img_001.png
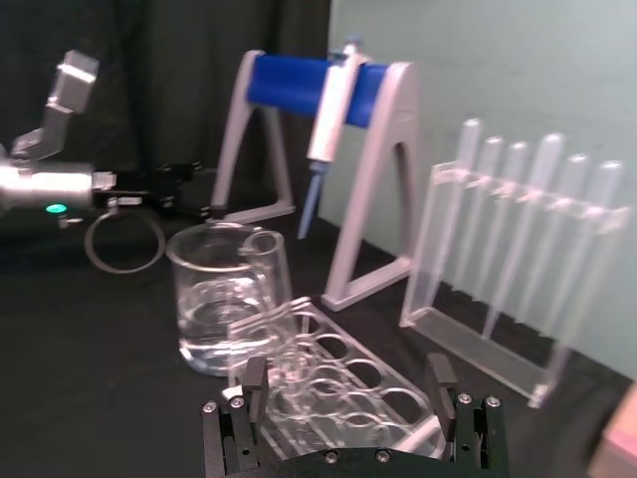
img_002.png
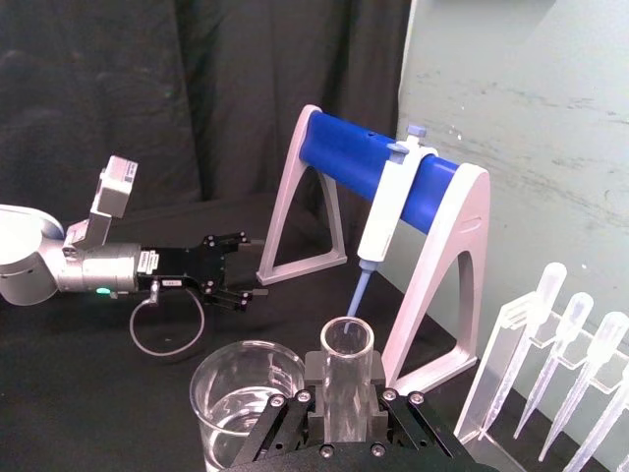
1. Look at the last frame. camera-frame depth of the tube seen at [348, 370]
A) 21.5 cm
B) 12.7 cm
B
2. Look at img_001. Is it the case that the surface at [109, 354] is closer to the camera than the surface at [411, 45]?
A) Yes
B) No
A
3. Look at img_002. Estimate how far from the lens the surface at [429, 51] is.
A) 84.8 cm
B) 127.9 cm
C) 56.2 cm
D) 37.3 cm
A
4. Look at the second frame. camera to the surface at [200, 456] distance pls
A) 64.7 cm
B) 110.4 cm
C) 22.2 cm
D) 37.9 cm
D
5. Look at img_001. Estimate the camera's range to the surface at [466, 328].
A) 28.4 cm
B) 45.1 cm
B
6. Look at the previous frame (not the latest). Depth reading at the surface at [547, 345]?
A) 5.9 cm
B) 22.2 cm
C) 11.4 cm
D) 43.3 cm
D
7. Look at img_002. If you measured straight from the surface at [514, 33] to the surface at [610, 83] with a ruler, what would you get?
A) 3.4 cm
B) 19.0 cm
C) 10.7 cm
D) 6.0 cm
B
